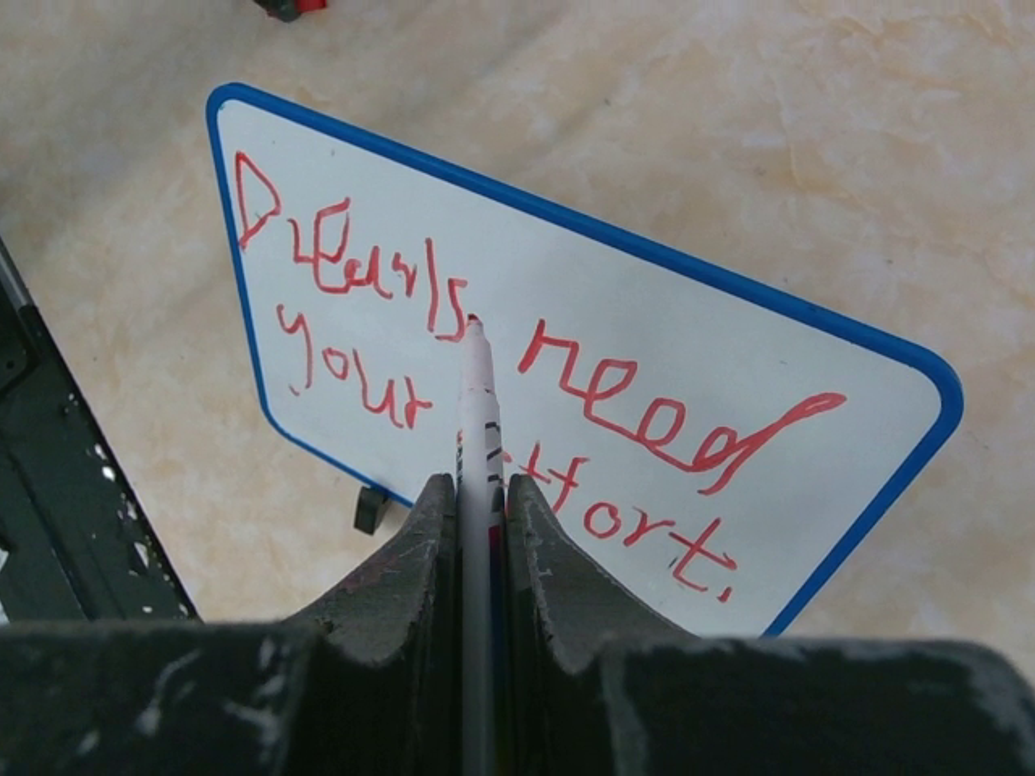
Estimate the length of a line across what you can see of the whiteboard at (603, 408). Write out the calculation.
True span ≈ 29.9 cm
Endpoints: (235, 263), (877, 517)
Apparent span = √((877 - 235)² + (517 - 263)²) = 690 px
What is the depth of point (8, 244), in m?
0.51
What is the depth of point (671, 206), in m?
0.41
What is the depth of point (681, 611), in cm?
32.9
